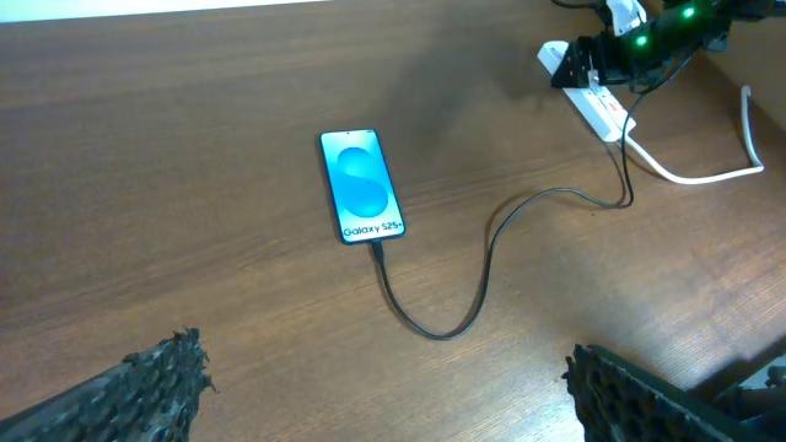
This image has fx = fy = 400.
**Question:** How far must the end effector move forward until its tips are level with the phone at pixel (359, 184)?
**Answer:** Around 38.3 centimetres to go.

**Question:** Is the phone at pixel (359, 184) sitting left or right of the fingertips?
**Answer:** Looks like left.

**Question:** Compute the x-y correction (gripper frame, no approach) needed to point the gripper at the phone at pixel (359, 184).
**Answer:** Go 4.1 centimetres left and 10.0 centimetres down.

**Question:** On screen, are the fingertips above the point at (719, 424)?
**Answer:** Yes.

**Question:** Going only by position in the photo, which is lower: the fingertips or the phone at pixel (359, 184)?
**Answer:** In the photo, the fingertips appear lower than the phone at pixel (359, 184).

